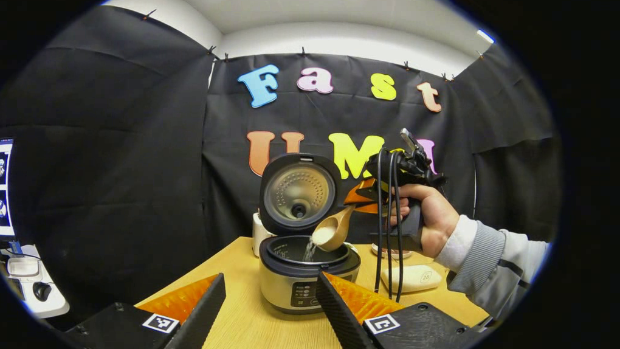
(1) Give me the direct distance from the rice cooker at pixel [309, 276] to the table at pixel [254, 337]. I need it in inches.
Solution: 7
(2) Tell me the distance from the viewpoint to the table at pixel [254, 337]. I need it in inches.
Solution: 9
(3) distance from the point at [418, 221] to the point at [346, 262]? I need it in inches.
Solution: 9
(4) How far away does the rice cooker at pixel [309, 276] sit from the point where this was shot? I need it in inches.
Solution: 12
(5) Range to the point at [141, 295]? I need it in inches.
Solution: 18
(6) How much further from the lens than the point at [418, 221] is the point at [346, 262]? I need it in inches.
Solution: 6
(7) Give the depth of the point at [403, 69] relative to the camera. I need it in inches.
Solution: 47
